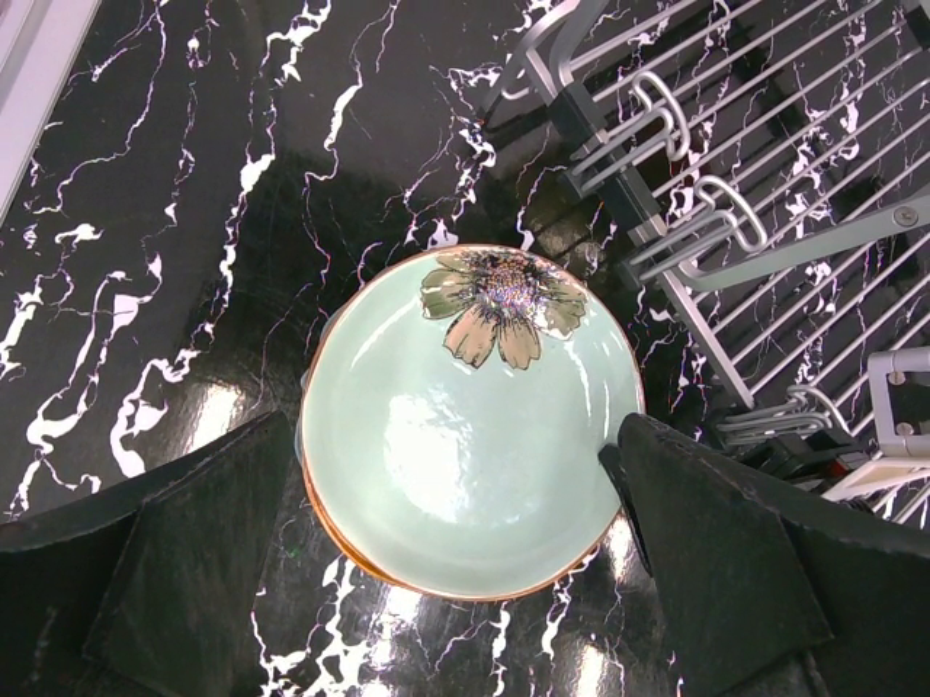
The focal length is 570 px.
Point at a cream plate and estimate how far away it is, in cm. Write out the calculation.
Position in the image: (472, 381)
Opposite edges: (425, 592), (512, 250)
Apparent size = √((512 - 425)² + (592 - 250)²) = 353 px
Actual size ≈ 19.6 cm
Distance from the camera = focal length × actual size / apparent size = 570 × 19.6 / 353 = 31.6 cm
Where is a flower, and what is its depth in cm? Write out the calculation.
Position in the image: (512, 296)
Opposite edges: (423, 304), (583, 313)
Apparent size = √((583 - 423)² + (313 - 304)²) = 160 px
Actual size ≈ 9.5 cm
Distance from the camera = focal length × actual size / apparent size = 570 × 9.5 / 160 = 33.8 cm
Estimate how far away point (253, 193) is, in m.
0.34
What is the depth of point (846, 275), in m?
0.45
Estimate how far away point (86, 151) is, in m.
0.32
